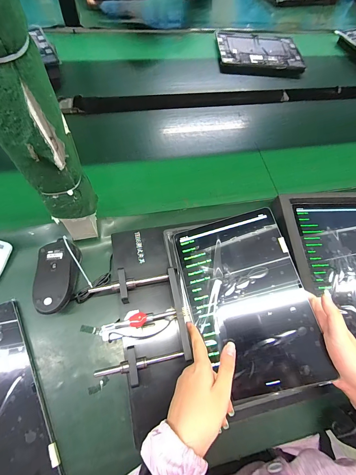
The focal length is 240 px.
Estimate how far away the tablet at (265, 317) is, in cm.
36.7
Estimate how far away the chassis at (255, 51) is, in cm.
74.8
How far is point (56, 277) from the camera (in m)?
0.362
